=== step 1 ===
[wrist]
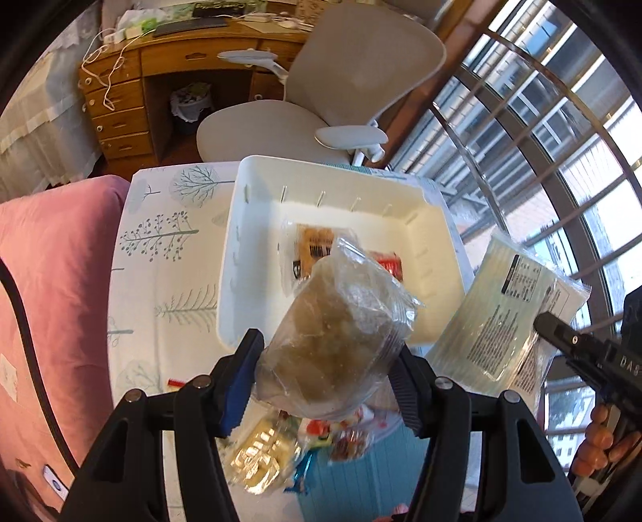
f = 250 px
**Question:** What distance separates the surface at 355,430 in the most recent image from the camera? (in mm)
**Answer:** 250

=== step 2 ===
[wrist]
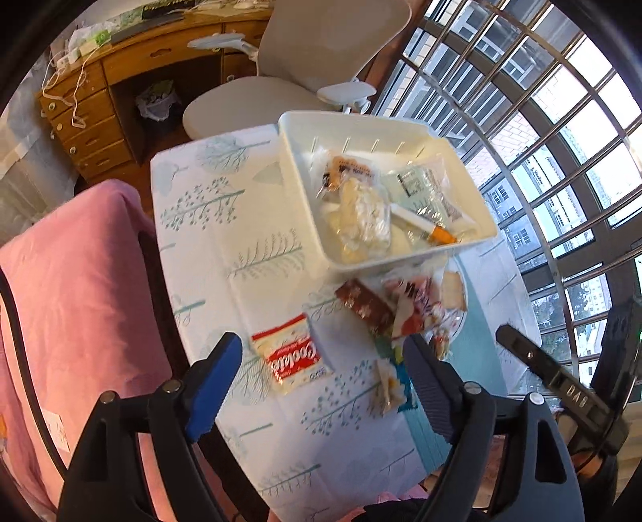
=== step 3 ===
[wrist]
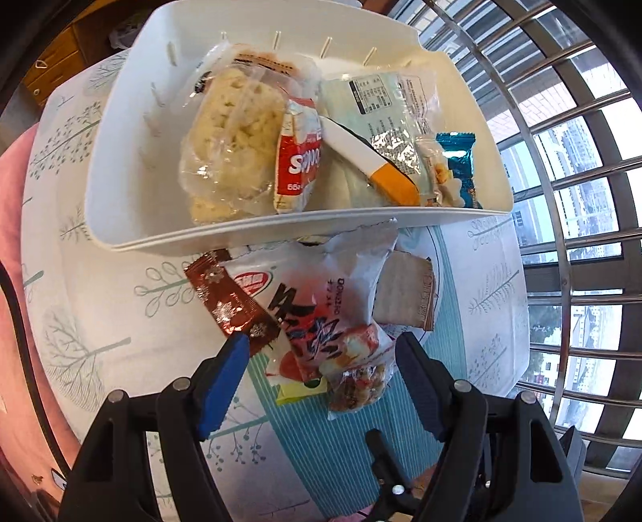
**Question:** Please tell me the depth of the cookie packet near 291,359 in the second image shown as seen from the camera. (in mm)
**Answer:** 272

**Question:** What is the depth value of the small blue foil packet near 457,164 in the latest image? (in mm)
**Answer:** 160

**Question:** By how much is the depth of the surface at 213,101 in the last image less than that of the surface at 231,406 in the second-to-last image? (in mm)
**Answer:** 134

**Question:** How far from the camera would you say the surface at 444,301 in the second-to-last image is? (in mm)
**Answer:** 332

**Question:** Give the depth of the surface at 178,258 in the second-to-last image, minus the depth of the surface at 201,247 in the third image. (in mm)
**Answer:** 155

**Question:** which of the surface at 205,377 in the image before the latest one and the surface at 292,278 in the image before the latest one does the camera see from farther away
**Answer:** surface at 292,278 in the image before the latest one

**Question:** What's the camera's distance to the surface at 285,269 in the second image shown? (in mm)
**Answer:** 321

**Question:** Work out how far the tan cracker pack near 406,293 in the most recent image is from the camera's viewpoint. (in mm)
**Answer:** 194

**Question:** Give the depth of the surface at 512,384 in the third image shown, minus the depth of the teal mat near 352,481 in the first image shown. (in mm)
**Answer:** 48

